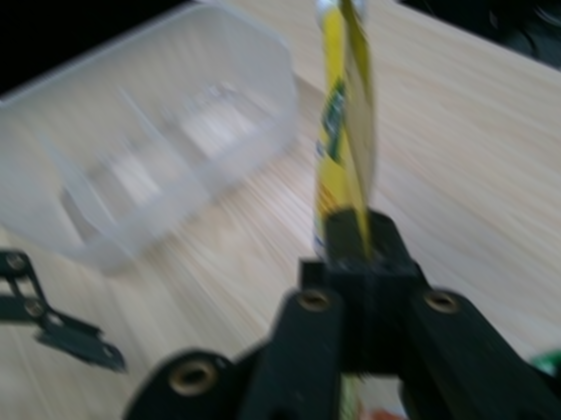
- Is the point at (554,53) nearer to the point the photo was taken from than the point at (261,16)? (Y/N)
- N
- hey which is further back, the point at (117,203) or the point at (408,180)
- the point at (117,203)
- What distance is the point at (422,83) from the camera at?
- 38.1 centimeters
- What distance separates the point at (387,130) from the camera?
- 35.3 centimeters
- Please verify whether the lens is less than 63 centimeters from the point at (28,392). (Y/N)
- Y
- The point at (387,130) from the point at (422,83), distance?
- 7.8 centimeters
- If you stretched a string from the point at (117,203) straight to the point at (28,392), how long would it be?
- 16.1 centimeters
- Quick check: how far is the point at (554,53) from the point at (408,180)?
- 151.6 centimeters
